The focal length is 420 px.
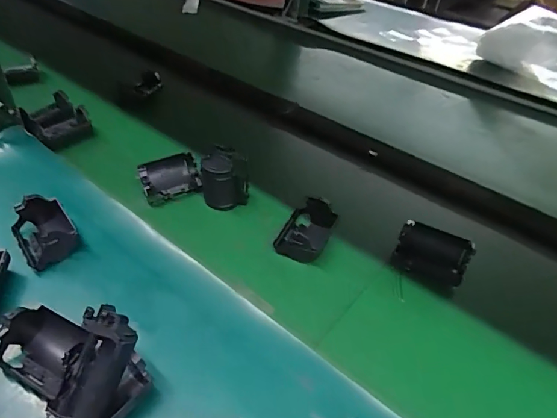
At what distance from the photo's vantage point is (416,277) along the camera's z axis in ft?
1.490

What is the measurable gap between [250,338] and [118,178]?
0.302 metres

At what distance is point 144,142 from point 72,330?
320 mm

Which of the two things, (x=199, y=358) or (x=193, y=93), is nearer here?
(x=199, y=358)

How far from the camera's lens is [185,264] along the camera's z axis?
1.360ft

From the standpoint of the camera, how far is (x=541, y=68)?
0.867 meters

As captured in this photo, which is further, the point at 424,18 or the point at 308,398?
the point at 424,18

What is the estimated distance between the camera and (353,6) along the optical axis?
1.134 m

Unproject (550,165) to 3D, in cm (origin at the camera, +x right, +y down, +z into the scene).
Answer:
(46.6, -7.5, 75.1)

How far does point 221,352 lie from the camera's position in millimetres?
358

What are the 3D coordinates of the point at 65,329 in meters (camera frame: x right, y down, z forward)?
(-0.179, 0.101, 0.339)

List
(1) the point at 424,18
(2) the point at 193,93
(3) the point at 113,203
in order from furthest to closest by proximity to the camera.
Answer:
1. (1) the point at 424,18
2. (2) the point at 193,93
3. (3) the point at 113,203

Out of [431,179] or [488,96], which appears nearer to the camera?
[431,179]

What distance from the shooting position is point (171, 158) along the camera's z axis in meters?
0.529

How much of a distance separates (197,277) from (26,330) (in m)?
0.152

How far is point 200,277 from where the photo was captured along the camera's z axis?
404mm

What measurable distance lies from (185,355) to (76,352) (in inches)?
3.46

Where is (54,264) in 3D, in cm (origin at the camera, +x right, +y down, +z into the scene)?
(-22.8, 5.7, 41.0)

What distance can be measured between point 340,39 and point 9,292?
0.799 m

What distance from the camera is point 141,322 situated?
0.378 metres

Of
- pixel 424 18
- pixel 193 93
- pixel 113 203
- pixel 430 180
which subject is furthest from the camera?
pixel 424 18

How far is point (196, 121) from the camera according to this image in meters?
0.696

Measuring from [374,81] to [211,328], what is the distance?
570 mm
